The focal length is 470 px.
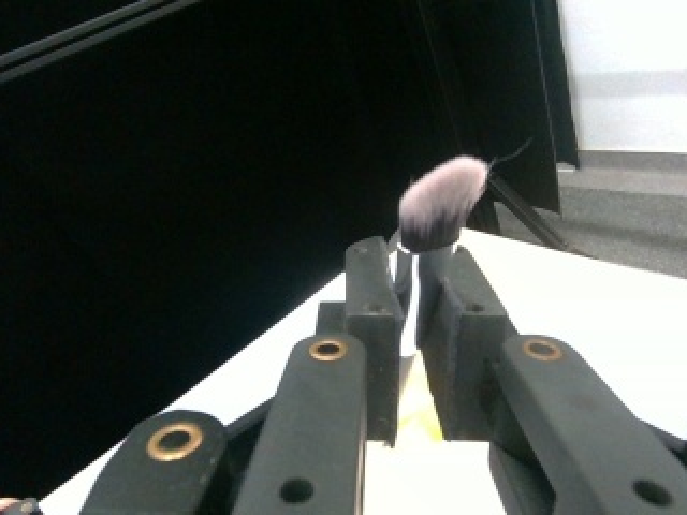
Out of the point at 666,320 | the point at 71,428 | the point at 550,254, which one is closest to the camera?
the point at 666,320

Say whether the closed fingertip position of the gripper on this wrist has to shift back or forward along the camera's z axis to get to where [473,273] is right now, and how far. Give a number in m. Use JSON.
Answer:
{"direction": "back", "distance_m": 0.024}

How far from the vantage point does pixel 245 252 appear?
1259 mm

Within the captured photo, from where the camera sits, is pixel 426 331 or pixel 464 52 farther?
pixel 464 52

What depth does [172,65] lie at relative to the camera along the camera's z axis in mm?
1030

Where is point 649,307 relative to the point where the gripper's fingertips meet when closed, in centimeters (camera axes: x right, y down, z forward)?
(23.3, 3.4, 25.1)

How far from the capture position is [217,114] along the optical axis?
1116 mm

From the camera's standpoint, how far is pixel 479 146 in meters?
1.434

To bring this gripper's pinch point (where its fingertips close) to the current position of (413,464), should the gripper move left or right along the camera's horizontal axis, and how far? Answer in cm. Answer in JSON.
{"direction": "right", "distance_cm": 3.6}

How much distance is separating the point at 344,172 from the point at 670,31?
1017 mm

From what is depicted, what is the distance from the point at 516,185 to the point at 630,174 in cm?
51.3

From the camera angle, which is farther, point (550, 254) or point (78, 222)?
point (78, 222)

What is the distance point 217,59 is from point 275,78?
0.151 m

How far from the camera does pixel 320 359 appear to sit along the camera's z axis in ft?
0.227

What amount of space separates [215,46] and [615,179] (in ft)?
4.641

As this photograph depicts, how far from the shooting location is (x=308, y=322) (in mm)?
497

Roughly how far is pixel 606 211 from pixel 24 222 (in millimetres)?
1650

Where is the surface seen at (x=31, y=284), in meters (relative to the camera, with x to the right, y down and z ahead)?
(-0.656, 0.057, 1.000)

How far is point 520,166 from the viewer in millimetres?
1391

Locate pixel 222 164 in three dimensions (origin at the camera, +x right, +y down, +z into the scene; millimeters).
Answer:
(-296, -229, 1156)

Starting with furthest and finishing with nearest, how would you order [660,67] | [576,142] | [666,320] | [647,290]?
[576,142] → [660,67] → [647,290] → [666,320]

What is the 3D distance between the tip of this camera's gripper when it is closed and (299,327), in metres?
0.394

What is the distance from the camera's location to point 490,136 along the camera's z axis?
4.555ft

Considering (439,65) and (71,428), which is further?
(439,65)

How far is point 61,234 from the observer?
1.005m

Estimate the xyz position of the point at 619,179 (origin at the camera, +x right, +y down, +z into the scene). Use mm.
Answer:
(996, -283, 1640)

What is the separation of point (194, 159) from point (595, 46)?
130.2 centimetres
